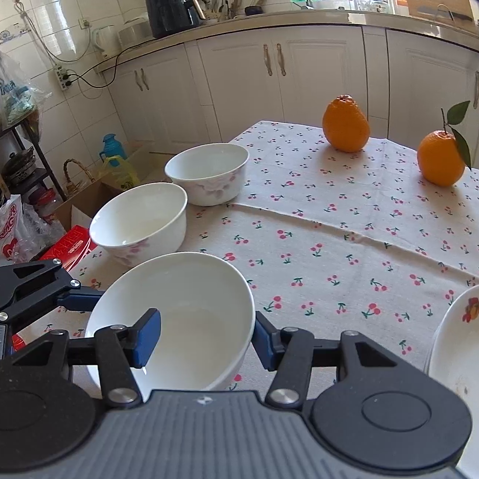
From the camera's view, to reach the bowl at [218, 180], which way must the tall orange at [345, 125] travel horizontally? left
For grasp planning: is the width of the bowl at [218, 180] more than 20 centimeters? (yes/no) no
